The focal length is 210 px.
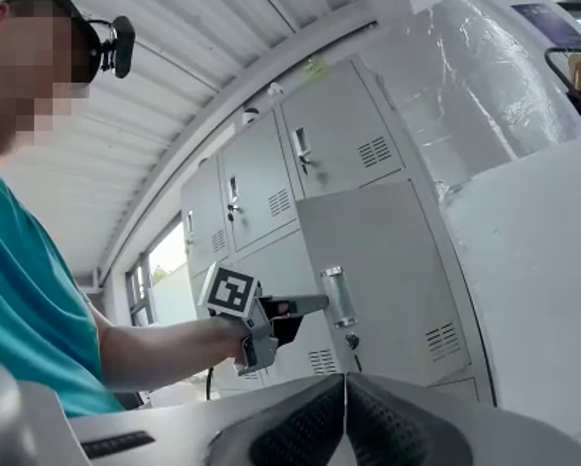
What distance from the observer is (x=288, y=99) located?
69.4cm

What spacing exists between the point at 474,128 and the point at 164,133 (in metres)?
2.331

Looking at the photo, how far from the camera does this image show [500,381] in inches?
7.05

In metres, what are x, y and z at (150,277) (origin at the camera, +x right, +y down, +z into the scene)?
(-2.170, 0.595, 3.130)

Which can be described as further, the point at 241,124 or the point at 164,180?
the point at 164,180

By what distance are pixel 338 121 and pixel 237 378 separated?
86.9cm

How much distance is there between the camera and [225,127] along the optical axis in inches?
67.36

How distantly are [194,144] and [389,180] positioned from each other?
75.38 inches

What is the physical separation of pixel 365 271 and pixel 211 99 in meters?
1.995

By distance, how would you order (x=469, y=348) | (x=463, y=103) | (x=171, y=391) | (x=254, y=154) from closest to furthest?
(x=469, y=348)
(x=463, y=103)
(x=254, y=154)
(x=171, y=391)

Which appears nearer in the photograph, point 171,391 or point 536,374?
point 536,374

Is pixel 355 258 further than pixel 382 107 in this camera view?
No

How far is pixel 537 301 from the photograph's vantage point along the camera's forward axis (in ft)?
0.557

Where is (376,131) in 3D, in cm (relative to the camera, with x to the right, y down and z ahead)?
(20.0, -25.7, 49.0)

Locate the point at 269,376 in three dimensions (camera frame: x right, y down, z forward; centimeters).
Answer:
(-8.2, 42.9, 57.5)

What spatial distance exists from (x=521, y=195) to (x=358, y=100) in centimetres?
47.3

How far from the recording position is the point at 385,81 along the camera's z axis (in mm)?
566

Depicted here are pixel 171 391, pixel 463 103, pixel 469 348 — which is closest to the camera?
pixel 469 348

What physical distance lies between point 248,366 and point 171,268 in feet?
9.243

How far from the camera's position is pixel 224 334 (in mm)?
296

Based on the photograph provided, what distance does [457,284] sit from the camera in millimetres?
326

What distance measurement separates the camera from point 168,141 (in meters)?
2.041

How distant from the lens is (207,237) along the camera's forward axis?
83.5cm
